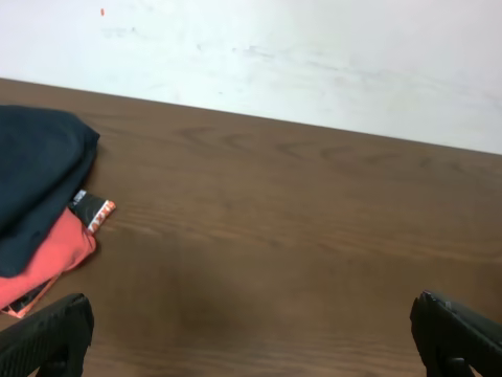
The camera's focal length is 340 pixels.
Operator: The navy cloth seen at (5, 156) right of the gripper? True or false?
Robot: false
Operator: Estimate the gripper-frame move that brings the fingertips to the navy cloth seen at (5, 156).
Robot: 291 millimetres left, 67 millimetres down, 298 millimetres forward
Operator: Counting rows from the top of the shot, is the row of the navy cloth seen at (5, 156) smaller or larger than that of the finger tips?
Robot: smaller
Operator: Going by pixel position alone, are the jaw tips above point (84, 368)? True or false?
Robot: true
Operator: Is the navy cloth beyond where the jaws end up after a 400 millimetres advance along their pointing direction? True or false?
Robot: false
